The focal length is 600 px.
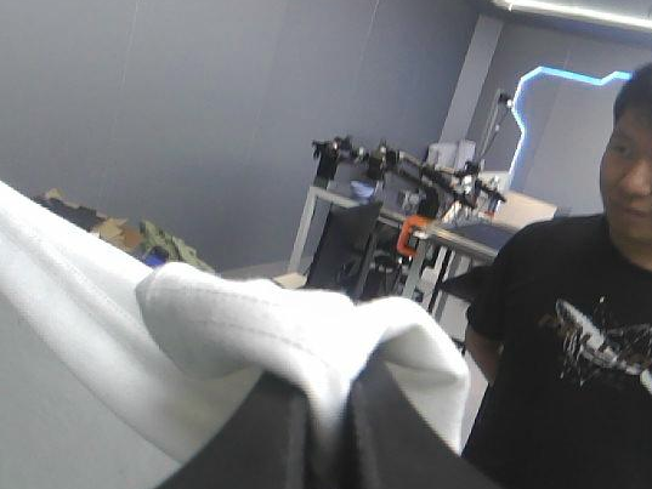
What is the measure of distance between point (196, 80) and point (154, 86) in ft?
0.952

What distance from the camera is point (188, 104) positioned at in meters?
3.319

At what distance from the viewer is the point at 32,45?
2.491 m

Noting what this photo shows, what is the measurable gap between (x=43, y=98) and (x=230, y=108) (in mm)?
1204

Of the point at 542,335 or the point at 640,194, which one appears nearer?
the point at 640,194

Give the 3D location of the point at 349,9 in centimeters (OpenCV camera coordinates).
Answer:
(16.6, -169.3, 425.3)

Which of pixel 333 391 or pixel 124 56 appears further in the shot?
pixel 124 56

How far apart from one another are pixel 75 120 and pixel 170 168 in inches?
26.34

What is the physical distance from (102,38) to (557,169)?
451.8 cm

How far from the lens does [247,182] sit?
3.980 meters

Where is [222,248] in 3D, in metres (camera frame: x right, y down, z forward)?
(-0.690, 0.024, 4.007)

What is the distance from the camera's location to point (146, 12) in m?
2.886

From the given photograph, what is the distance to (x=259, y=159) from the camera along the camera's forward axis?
400.7 cm

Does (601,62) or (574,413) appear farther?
(601,62)

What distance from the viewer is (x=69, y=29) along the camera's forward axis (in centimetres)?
259.9

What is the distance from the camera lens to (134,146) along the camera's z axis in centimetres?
310.9

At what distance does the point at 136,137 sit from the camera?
3104 mm

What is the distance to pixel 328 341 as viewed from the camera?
100 millimetres

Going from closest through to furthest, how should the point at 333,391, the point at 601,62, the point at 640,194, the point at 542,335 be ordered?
the point at 333,391 < the point at 640,194 < the point at 542,335 < the point at 601,62

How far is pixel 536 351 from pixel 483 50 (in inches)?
231.27

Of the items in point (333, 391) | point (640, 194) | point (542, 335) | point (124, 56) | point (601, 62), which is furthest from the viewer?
point (601, 62)

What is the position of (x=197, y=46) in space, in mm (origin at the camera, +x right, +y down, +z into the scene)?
(-699, -1076, 3218)

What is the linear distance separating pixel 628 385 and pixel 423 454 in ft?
2.810
